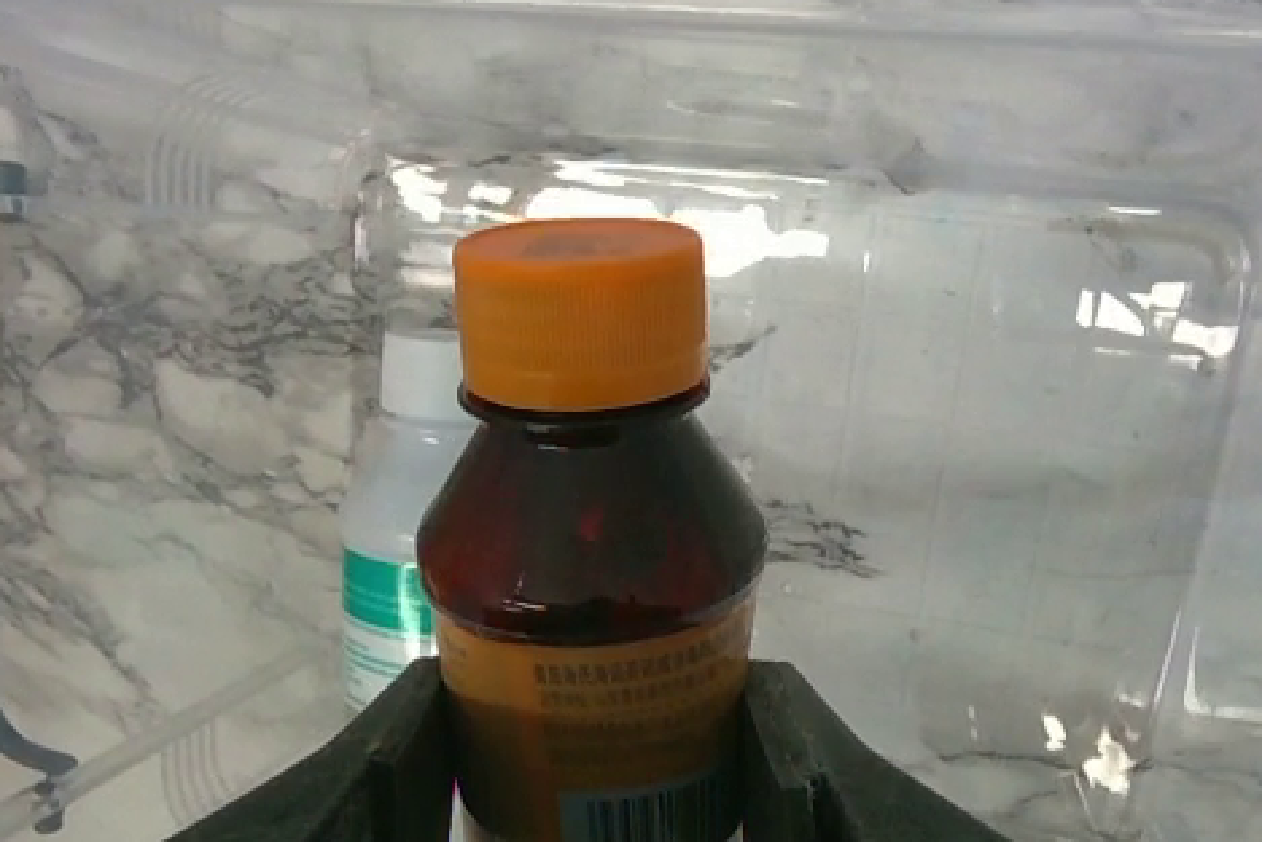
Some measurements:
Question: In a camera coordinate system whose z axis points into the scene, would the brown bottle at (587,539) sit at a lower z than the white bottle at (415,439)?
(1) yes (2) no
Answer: 1

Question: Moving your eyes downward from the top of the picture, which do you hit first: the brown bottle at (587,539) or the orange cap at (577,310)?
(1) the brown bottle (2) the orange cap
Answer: 2

